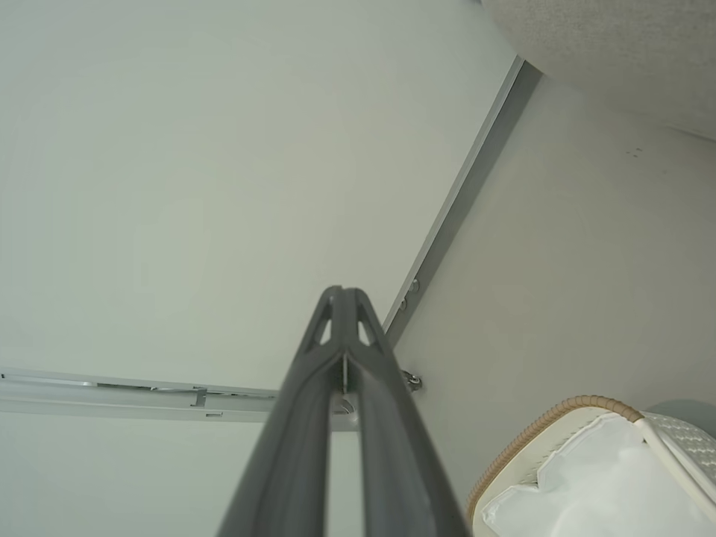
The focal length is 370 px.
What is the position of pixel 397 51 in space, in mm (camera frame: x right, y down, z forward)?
(63, -352, 591)

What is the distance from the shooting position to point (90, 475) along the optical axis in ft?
2.027

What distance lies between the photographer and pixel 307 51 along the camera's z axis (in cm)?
56.3

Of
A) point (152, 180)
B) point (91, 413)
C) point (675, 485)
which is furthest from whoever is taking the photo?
point (91, 413)

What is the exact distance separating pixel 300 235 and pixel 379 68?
331mm

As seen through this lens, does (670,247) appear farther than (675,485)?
Yes

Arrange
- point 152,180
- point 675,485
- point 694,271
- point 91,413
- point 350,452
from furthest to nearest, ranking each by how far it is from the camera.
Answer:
point 350,452 > point 91,413 > point 152,180 > point 694,271 > point 675,485

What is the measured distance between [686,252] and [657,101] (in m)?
0.239

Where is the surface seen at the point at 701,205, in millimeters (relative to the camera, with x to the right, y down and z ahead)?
(388, -71, 426)

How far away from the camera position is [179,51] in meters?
0.521

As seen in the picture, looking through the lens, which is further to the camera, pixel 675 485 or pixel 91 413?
pixel 91 413

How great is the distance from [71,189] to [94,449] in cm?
48.9

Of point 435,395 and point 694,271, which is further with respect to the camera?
point 435,395

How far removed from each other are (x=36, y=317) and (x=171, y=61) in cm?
58.5

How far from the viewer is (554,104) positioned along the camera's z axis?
64.7cm

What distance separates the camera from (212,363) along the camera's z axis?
0.877 m

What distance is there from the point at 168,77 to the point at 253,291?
1.418 feet

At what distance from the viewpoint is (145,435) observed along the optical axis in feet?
2.345

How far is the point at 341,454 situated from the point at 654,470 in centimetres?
62.2

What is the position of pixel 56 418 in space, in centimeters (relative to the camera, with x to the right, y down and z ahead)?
(-59.7, 29.9, 66.8)

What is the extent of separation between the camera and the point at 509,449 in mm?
428

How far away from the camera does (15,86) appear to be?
482mm

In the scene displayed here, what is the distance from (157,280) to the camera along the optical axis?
28.15 inches
